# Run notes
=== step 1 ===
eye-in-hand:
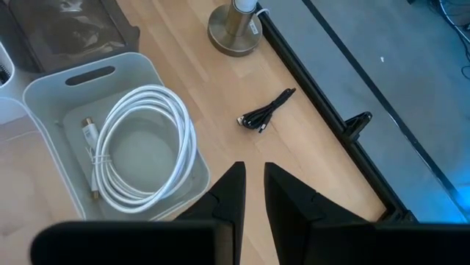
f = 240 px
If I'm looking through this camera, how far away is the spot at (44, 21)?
352 mm.
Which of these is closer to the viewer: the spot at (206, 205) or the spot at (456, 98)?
The spot at (206, 205).
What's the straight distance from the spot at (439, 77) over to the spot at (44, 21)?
2607 mm.
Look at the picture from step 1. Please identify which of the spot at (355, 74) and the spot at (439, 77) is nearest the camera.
The spot at (355, 74).
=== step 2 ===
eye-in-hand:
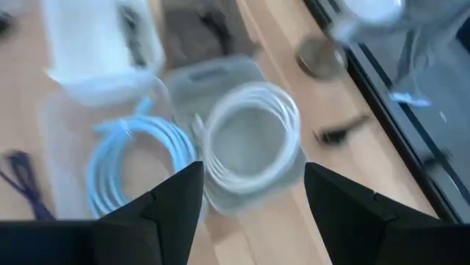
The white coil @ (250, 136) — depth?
391 mm.
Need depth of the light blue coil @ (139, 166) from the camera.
340 mm.
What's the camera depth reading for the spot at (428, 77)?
1878 mm.
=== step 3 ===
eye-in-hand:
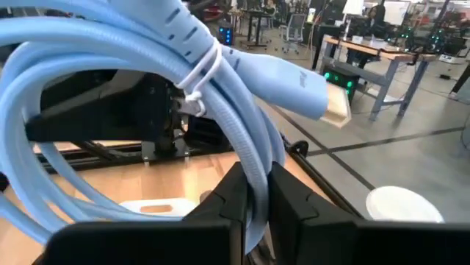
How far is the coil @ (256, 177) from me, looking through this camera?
87 mm.
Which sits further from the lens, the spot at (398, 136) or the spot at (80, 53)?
The spot at (398, 136).
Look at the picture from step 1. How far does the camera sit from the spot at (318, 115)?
444 mm.
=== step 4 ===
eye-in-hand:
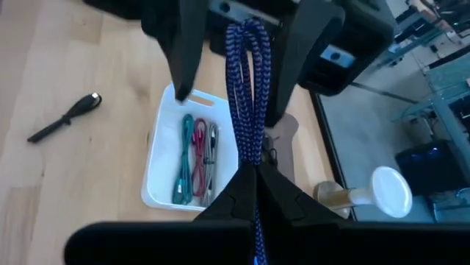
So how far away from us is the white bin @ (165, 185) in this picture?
397 mm.
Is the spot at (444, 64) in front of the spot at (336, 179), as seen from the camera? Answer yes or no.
No.
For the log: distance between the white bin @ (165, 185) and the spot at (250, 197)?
353 mm.
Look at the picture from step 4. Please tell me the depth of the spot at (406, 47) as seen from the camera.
3209 mm.
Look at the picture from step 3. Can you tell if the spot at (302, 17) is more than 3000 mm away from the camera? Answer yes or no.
Yes.
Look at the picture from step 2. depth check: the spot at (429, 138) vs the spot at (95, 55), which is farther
The spot at (429, 138).
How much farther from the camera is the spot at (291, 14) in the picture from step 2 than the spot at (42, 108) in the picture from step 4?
176 mm.
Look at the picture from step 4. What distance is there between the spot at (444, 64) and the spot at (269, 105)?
5523 mm.
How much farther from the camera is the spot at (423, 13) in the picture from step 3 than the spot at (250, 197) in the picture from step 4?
2957 mm.
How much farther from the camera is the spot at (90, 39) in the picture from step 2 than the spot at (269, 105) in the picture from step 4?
291 mm.
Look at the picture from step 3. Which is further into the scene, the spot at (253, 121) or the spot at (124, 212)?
The spot at (124, 212).
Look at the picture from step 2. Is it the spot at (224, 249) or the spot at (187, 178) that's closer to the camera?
The spot at (187, 178).
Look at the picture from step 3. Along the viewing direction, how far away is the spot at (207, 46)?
81 mm.
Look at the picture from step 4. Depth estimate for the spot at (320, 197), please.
557 mm.
